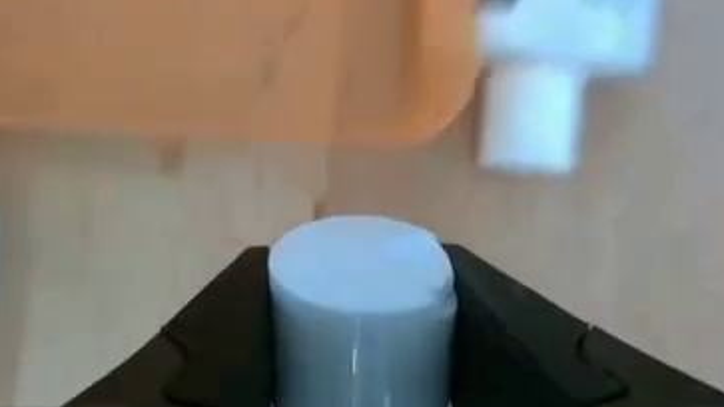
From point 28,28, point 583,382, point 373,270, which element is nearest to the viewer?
point 583,382

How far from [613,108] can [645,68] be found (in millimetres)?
16

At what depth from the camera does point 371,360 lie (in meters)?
0.083

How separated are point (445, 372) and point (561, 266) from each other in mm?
137

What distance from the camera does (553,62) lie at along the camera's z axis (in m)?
0.198

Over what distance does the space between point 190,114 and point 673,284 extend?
164mm

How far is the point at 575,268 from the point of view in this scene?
21.7 cm

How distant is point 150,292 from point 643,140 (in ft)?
0.549

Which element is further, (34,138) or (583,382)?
(34,138)

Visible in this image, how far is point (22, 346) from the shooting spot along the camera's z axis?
205 millimetres

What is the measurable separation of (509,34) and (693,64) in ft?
0.227

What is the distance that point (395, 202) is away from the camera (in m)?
0.213

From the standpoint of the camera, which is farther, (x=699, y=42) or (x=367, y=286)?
(x=699, y=42)

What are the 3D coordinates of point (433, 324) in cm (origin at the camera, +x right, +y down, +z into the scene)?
(0.9, 1.5, 8.5)

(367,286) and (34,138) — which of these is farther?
(34,138)

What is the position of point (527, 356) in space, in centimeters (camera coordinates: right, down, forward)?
(1.7, 1.6, 7.3)

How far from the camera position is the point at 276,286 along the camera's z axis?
0.086 meters

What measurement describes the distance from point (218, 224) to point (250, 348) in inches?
5.51

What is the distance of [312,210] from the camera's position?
211 millimetres

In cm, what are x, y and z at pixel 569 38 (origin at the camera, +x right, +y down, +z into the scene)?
(6.1, -4.9, 19.5)

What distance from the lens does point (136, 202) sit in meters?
0.207

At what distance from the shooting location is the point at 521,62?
197 millimetres

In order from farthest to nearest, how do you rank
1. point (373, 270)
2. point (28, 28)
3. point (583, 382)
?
point (28, 28) → point (373, 270) → point (583, 382)
